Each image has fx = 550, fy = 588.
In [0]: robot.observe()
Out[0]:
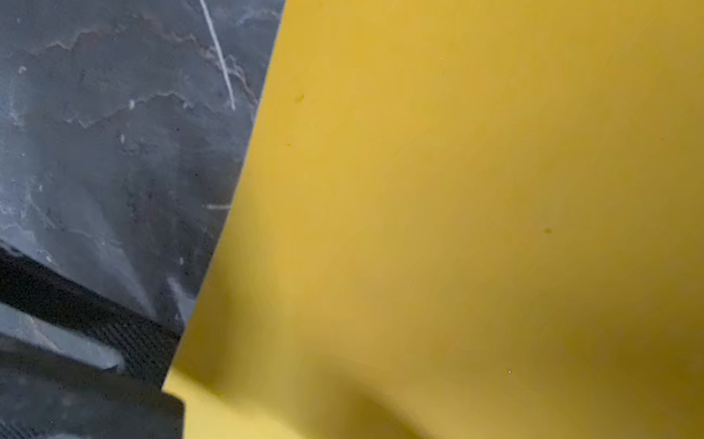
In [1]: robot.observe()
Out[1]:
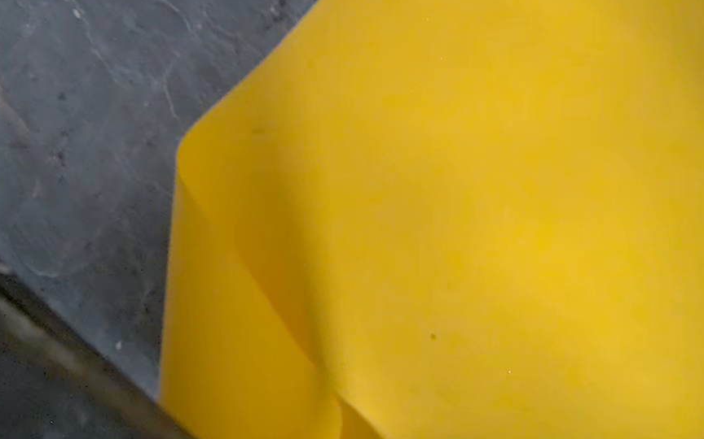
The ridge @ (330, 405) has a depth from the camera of 10 cm.
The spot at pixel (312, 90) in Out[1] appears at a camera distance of 11 cm.
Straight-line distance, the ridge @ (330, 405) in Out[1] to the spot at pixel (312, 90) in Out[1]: 6 cm.
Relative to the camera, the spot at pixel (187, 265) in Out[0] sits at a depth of 14 cm.
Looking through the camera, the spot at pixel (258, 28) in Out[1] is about 12 cm away.
